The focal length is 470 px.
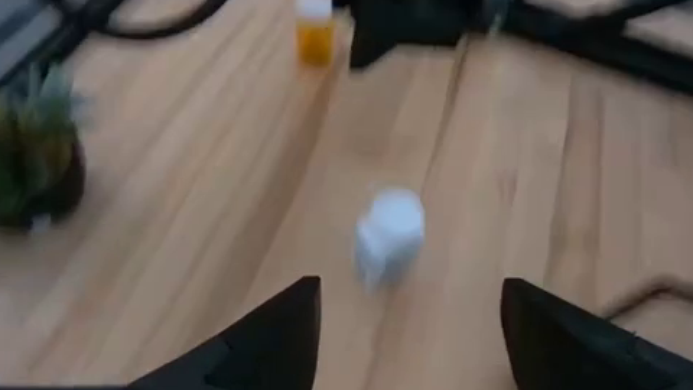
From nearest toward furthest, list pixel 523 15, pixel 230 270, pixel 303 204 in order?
pixel 230 270
pixel 303 204
pixel 523 15

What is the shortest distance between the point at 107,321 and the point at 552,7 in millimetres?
639

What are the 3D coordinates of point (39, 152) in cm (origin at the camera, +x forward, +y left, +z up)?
(33.6, 21.1, 2.9)

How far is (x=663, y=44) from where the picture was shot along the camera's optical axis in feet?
2.02

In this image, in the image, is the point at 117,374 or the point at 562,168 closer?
the point at 117,374

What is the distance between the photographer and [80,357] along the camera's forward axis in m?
0.34

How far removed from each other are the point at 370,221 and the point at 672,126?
44.9 cm

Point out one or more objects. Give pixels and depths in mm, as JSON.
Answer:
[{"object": "white bottle", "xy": [390, 233], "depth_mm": 335}]

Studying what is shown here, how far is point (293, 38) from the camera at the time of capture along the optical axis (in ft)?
1.85

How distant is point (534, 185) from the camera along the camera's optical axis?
480mm

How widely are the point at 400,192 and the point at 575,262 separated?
181 millimetres

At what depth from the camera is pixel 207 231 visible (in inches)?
16.22

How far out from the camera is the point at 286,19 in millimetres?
581

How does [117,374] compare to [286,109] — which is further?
[286,109]

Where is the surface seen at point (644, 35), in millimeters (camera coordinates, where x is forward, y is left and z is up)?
(622, -408, 219)

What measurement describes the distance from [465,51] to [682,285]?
358 millimetres

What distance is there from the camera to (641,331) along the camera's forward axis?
0.40 m

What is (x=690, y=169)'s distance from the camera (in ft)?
1.69
